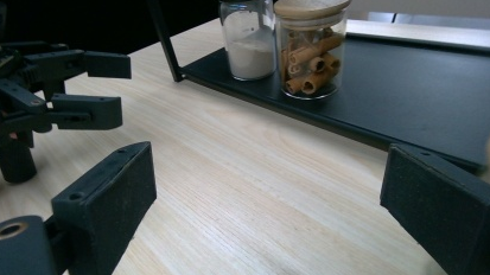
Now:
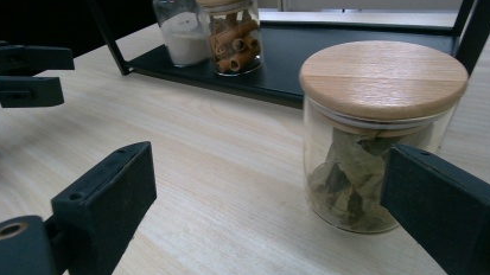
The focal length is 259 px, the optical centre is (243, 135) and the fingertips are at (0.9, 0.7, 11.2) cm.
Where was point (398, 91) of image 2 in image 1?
out of view
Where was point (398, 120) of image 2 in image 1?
out of view
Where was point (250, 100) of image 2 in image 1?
[329, 133]
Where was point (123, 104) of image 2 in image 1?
[178, 119]
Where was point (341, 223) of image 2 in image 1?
out of view
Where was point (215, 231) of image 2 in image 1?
out of view
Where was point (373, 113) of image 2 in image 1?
out of view
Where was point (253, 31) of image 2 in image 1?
[335, 49]
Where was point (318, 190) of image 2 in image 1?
out of view
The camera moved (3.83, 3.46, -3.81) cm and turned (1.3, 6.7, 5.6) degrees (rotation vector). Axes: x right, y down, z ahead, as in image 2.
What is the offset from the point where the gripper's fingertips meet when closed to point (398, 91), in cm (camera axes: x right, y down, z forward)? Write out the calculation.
In image 1: out of view, so can't triangulate
Depth by eye ~ 10.5 cm
Right of the camera = (x - centre x) * depth / focal length = (398 - 243) * 10.5 / 259 = 6.3 cm
Down from the camera = (y - centre y) * depth / focal length = (91 - 135) * 10.5 / 259 = -1.8 cm
Offset = (right, down, depth) - fingertips = (6.3, -1.8, 10.5) - (0.9, 0.7, 11.2) = (5.4, -2.5, -0.7) cm
Would closing now pinch that exact spot? no
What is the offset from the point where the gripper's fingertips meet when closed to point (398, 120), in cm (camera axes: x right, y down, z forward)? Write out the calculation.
In image 1: out of view, so can't triangulate
Depth by eye ~ 9.7 cm
Right of the camera = (x - centre x) * depth / focal length = (398 - 243) * 9.7 / 259 = 5.8 cm
Down from the camera = (y - centre y) * depth / focal length = (120 - 135) * 9.7 / 259 = -0.6 cm
Offset = (right, down, depth) - fingertips = (5.8, -0.6, 9.7) - (0.9, 0.7, 11.2) = (4.9, -1.3, -1.5) cm
Would closing now pinch that exact spot? maybe
